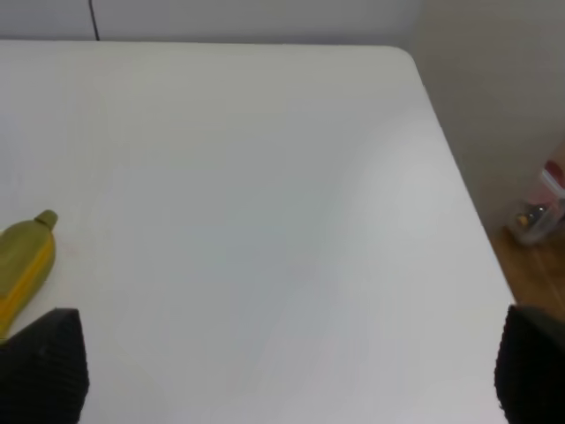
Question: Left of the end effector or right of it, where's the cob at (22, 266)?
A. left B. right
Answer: A

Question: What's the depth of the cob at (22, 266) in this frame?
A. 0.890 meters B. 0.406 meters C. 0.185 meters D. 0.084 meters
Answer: B

